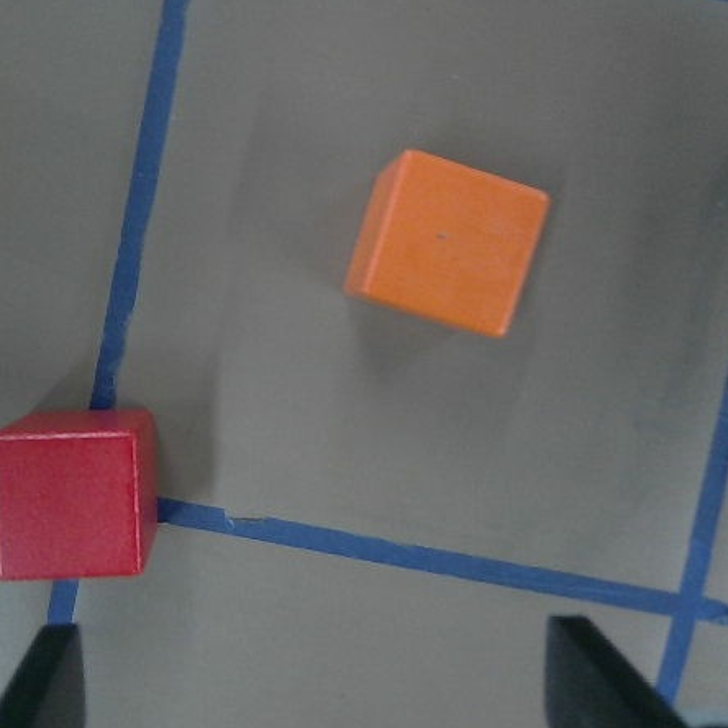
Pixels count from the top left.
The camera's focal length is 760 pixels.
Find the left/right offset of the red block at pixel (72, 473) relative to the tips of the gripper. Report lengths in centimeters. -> left 7.0 cm
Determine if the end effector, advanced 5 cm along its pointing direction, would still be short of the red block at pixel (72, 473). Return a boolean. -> true
